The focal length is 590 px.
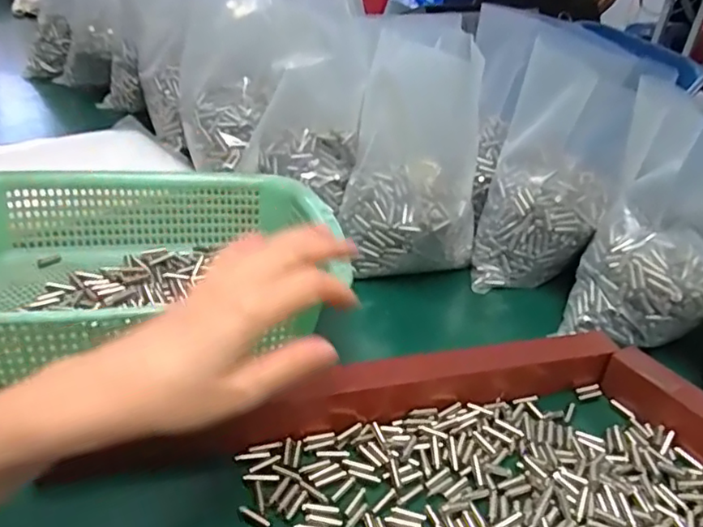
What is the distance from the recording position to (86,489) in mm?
347

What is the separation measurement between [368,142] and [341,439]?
12.07 inches

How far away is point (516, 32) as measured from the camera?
574mm

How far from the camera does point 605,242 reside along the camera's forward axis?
0.50m

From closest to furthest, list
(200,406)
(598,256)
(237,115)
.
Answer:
(200,406) < (598,256) < (237,115)

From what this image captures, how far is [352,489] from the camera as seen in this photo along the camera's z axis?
0.36m

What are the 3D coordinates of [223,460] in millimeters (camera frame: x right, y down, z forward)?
(-79, 122, 373)

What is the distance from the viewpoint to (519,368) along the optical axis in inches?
16.89

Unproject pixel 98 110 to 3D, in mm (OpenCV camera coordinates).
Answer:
(-368, -223, 889)

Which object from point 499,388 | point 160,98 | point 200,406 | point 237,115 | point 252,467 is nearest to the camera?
point 200,406

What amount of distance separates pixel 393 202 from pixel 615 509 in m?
0.30

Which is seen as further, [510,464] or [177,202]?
[177,202]

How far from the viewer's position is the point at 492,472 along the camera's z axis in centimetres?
37.9

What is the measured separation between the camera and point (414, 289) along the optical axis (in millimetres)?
570

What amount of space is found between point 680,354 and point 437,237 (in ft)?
0.76

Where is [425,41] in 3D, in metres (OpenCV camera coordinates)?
(0.065, -0.194, 0.516)

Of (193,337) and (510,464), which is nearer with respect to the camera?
(193,337)

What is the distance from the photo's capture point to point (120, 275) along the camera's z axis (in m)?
0.52

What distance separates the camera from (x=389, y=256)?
1.783ft

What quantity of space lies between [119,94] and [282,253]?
0.67 meters

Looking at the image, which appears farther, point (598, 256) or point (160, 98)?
point (160, 98)

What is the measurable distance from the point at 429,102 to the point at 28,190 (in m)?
0.36

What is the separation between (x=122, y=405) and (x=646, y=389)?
1.172 ft
